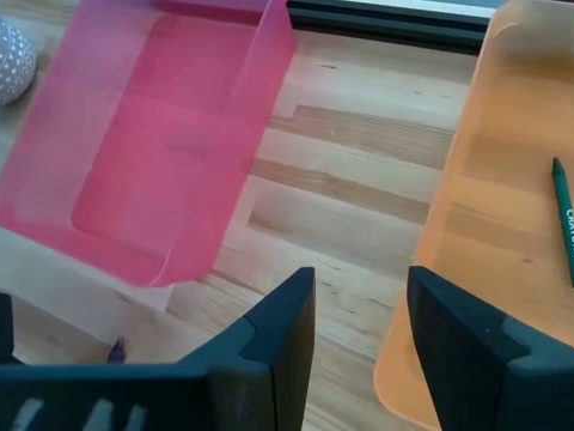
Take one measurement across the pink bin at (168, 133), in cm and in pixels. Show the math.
Actual size: about 19.2 cm
Edges: (46, 75), (252, 161)
Apparent size = sqrt((252 - 46)^2 + (161 - 75)^2) = 223 px
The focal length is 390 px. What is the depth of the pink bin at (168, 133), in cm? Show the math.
Depth = focal length * actual size / apparent size = 390 * 19.2 / 223 = 33.6 cm
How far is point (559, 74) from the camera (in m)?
0.282
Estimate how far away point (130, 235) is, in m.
0.350
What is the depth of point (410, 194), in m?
0.295
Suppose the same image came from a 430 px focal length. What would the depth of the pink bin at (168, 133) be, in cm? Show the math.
Depth = focal length * actual size / apparent size = 430 * 19.2 / 223 = 37.0 cm
